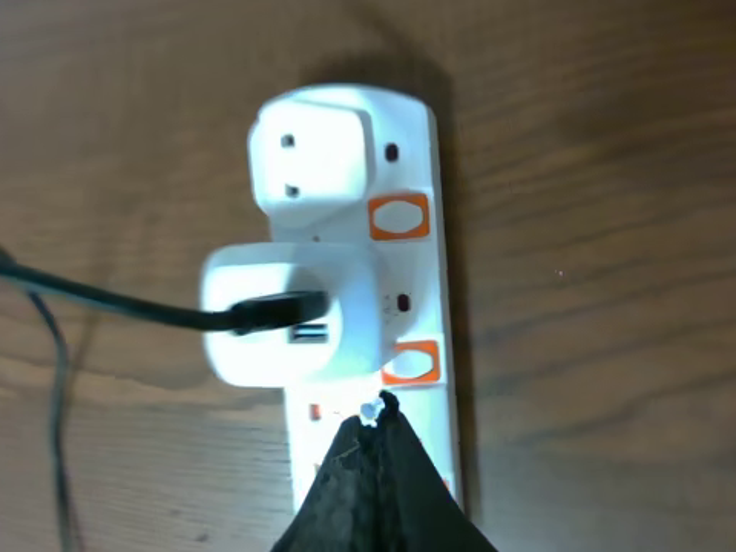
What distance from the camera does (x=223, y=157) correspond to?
0.229m

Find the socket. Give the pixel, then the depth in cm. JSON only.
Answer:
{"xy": [430, 276], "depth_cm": 18.4}

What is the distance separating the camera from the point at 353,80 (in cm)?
20.5

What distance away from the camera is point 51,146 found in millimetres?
263

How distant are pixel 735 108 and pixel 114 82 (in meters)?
0.264

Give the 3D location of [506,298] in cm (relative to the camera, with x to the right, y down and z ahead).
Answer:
(5.4, 0.9, 19.4)

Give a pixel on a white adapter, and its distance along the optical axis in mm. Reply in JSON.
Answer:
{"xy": [266, 359], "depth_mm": 164}

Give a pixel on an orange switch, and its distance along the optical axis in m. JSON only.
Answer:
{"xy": [410, 364], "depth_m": 0.186}

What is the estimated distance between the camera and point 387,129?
7.03 inches

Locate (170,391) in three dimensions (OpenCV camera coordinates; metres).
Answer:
(-0.101, 0.059, 0.253)

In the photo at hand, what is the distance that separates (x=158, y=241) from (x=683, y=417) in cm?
23.7

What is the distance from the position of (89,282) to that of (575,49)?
0.255 meters

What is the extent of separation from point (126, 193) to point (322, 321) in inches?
6.08

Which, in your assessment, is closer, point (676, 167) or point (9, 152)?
point (676, 167)

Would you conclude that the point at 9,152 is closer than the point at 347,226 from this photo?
No

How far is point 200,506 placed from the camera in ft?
0.834

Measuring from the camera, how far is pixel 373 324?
0.157 meters

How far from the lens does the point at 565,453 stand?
193 millimetres

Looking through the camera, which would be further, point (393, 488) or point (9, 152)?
point (9, 152)

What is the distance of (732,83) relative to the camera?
0.163 meters
